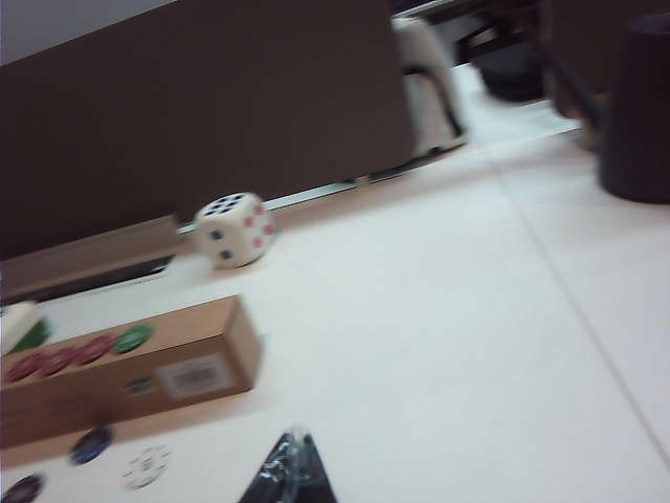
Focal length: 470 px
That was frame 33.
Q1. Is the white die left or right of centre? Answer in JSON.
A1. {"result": "left"}

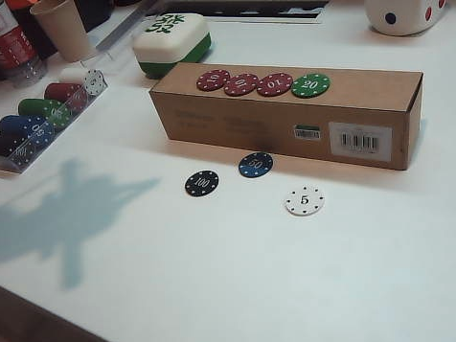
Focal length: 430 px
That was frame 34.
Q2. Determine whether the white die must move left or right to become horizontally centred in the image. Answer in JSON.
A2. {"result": "left"}

